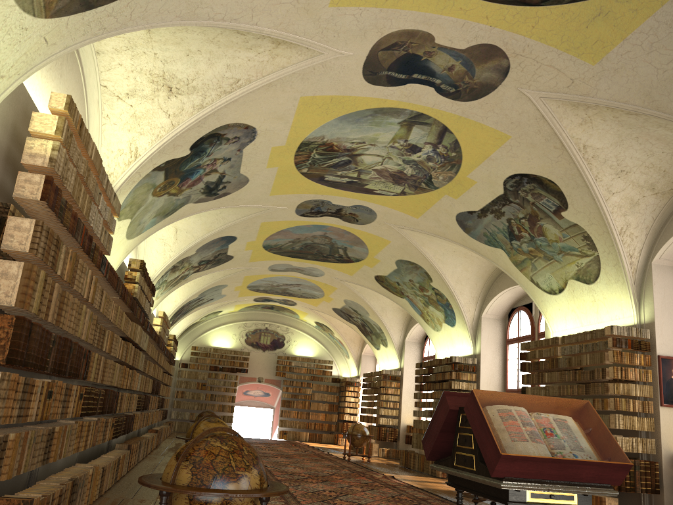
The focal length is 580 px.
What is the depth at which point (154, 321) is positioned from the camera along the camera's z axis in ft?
69.6

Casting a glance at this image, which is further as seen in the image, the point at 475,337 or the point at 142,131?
the point at 475,337

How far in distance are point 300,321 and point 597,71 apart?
1131 inches

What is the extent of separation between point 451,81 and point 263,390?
28625mm

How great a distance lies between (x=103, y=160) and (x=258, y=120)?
2915mm

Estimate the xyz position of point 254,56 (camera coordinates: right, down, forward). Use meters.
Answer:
(-1.31, -3.31, 9.28)

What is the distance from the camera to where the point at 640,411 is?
1133 cm

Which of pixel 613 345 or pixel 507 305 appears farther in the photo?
pixel 507 305

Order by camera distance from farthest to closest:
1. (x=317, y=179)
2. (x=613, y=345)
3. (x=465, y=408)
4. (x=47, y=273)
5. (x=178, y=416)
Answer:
(x=178, y=416) > (x=317, y=179) > (x=613, y=345) > (x=47, y=273) > (x=465, y=408)

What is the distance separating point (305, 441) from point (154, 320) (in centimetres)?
1620

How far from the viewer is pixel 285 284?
1102 inches

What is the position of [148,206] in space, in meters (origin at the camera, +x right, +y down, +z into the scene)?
(-3.96, -1.22, 12.26)

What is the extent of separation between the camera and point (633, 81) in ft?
29.5

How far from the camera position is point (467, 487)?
5.83 meters

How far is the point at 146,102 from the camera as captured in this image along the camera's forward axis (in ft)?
32.0

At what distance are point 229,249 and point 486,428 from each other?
1607 cm

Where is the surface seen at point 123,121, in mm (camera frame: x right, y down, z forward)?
(-3628, -2417, 9912)

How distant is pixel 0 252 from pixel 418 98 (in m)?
7.63

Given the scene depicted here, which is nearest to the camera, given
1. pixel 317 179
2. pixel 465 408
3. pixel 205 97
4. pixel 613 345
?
pixel 465 408

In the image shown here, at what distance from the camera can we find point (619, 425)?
11156 millimetres

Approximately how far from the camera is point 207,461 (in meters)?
4.71

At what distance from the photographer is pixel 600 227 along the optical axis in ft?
40.0
